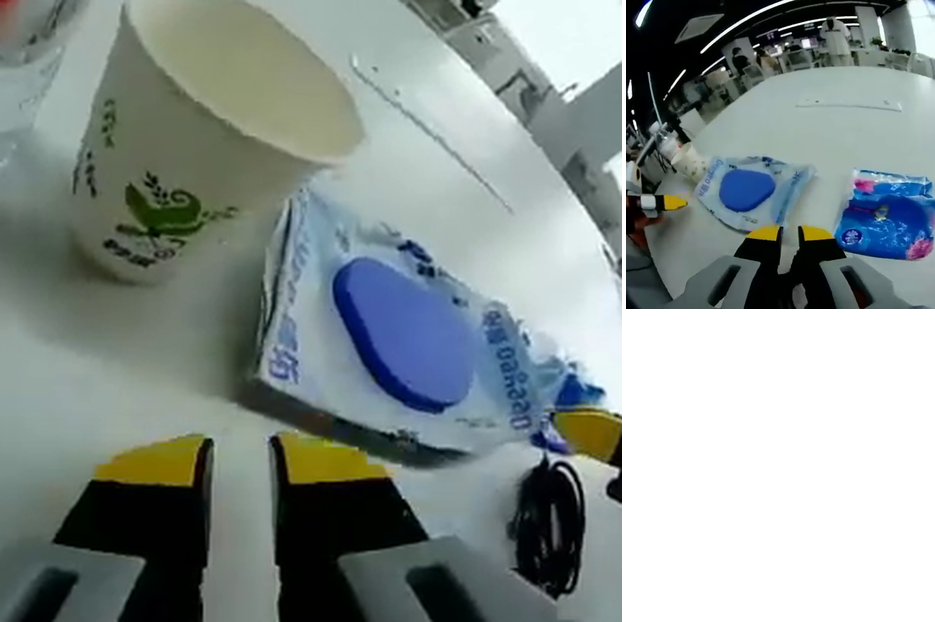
<question>How far from pixel (180, 184) is the white paper cup at pixel (197, 132)?</question>
<answer>Approximately 1.7 cm.</answer>
<question>How far from pixel (489, 104) is pixel (413, 225)?</question>
<answer>Approximately 70.2 cm.</answer>
<question>How far from pixel (480, 191) is pixel (160, 113)?</question>
<answer>Approximately 44.5 cm.</answer>
